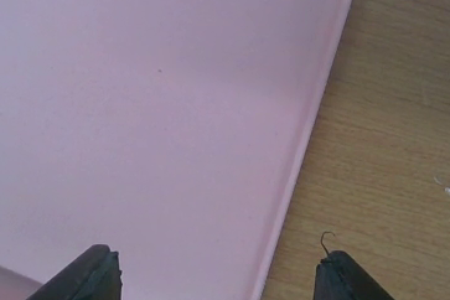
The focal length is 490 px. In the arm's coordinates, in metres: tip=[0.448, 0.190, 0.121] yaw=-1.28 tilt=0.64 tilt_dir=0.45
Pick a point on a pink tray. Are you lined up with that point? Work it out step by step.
Pink tray: pixel (84, 6)
Going straight down, the gripper lands at: (252, 233)
Error right in the picture ≈ -0.077 m
Error up in the picture ≈ 0.099 m
Picture right, in the arm's axes = (cos(yaw), sin(yaw)) = (cos(-1.28), sin(-1.28)) = (0.287, -0.958)
Picture up, in the arm's axes = (-sin(yaw), cos(yaw)) = (0.958, 0.287)
Move = error right × picture right + error up × picture up = -0.077 × (0.287, -0.958) + 0.099 × (0.958, 0.287) = (0.073, 0.102) m
Goal = tip + move = (0.448, 0.190) + (0.073, 0.102) = (0.521, 0.292) m
Distance to move = √(0.073² + 0.102²) = 0.125 m
Lined up (within 0.02 m)? 0.125 ≥ 0.02, so no
